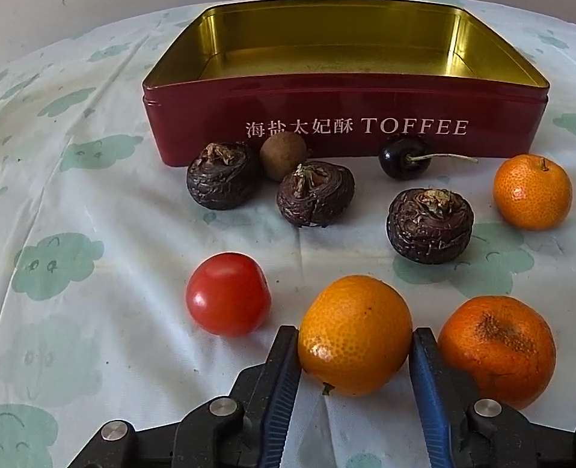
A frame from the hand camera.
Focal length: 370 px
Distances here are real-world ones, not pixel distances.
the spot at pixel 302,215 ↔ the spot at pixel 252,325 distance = 0.056 m
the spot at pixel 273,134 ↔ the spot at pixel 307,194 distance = 0.047 m
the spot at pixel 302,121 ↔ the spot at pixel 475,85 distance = 0.092 m
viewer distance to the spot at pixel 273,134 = 0.187 m
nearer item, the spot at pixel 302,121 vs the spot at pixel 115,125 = The spot at pixel 302,121
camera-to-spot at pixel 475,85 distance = 0.162 m
